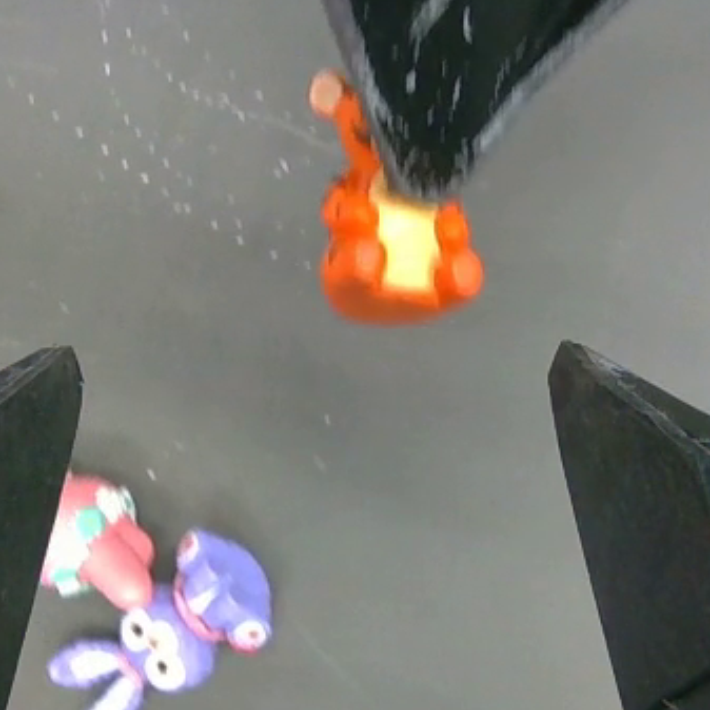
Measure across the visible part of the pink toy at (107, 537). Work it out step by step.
True span ~ 3.5 cm
Edge pixels: (95, 588), (120, 488)
Span in pixels = sqrt((120 - 95)**2 + (588 - 488)**2) = 103 px
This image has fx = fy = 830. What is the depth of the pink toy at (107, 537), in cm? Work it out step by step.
Depth = focal length * true span / span in pixels = 830 * 3.5 / 103 = 28.2 cm
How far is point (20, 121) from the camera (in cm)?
36.7
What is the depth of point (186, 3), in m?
0.361
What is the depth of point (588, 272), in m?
0.303
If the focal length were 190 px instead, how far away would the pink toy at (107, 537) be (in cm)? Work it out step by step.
Depth = focal length * true span / span in pixels = 190 * 3.5 / 103 = 6.5 cm
